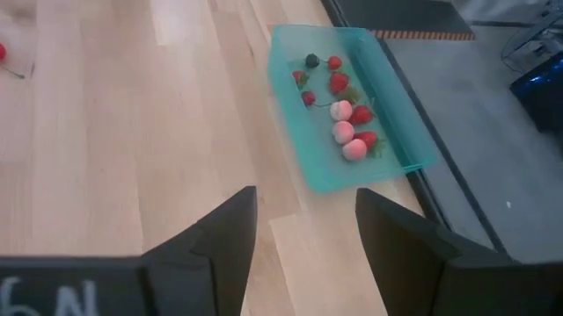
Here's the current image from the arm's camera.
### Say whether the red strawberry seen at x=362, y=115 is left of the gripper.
no

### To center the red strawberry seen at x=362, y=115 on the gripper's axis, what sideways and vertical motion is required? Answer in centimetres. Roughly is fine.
right: 12 cm, then down: 4 cm

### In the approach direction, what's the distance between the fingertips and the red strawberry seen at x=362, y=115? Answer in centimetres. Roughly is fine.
about 35 cm

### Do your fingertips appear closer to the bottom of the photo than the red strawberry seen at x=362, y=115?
yes

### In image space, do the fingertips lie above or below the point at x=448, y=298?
above

